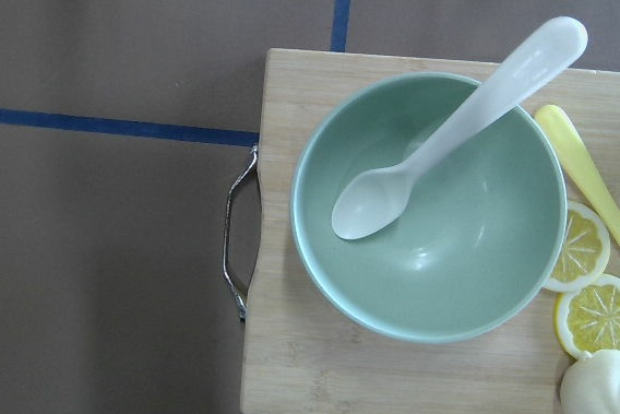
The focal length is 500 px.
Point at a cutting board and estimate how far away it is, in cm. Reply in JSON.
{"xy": [358, 385], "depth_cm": 32.5}
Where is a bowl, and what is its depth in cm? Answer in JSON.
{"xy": [428, 203], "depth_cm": 30.2}
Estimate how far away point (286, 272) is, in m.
0.325
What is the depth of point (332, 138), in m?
0.270
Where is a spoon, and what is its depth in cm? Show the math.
Pixel: (444, 143)
Edge pixels: (334, 231), (584, 27)
Size in pixels = √((584 − 334)² + (231 − 27)²) = 323 px
True size ≈ 16.0 cm
Distance from the camera = focal length × true size / size in pixels = 500 × 16.0 / 323 = 24.8 cm
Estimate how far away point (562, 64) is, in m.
0.228
